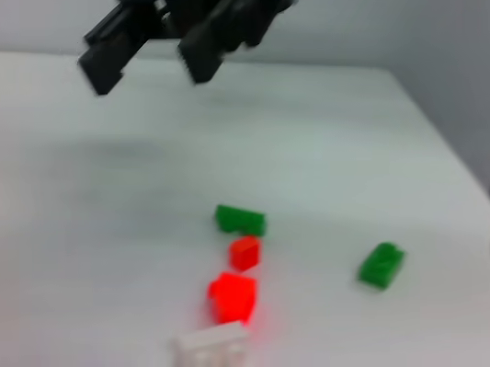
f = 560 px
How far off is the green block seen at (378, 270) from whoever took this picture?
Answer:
31.0 cm
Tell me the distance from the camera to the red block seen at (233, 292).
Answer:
28.3 cm
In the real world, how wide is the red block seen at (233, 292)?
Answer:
2.4 cm
